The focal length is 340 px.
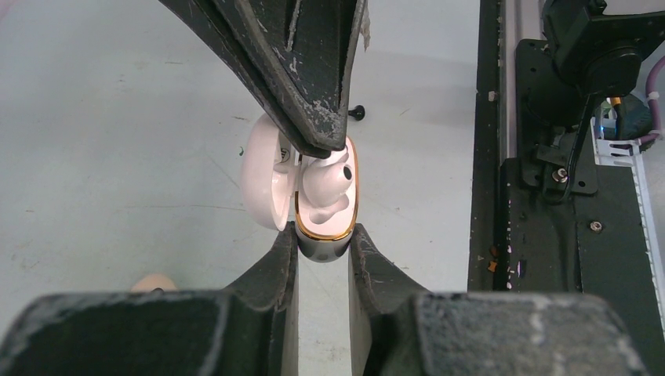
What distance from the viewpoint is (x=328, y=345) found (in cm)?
29.0

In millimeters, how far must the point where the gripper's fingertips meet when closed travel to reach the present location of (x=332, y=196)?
33

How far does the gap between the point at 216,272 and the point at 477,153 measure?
0.978 ft

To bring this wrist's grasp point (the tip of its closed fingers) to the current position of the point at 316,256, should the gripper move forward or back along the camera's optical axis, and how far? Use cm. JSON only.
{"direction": "back", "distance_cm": 2.6}

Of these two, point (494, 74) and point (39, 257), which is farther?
point (494, 74)

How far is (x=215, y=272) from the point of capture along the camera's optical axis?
324 mm

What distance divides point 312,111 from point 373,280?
0.176ft

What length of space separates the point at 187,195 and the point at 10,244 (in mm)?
191

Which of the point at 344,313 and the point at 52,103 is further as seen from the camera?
the point at 52,103

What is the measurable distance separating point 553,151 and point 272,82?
0.32m

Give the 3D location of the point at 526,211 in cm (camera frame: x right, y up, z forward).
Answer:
(18.5, -2.2, 32.3)

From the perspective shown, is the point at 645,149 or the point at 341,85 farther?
the point at 645,149

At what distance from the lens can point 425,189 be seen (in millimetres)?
345

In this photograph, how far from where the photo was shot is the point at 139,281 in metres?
0.33

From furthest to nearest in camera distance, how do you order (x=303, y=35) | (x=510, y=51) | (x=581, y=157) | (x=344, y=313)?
(x=510, y=51), (x=581, y=157), (x=344, y=313), (x=303, y=35)

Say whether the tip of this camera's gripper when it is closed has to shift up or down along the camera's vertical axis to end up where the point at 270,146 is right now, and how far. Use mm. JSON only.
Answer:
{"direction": "up", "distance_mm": 31}

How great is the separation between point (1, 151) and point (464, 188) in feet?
1.78

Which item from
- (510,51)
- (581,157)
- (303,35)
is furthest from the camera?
(510,51)

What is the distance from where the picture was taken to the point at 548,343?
3.1 centimetres

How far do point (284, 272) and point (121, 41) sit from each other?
1.750 feet

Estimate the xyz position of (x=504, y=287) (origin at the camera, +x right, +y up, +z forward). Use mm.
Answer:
(151, -88, 299)

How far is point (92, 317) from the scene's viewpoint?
3.3cm

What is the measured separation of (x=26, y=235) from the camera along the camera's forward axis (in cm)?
35.6

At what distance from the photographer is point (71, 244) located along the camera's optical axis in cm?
34.7

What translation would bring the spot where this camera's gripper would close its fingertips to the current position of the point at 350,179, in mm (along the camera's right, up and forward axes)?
(8, 21, -25)

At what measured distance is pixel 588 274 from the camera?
0.29 metres

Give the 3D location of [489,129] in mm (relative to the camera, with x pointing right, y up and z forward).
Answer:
(175, 67, 379)
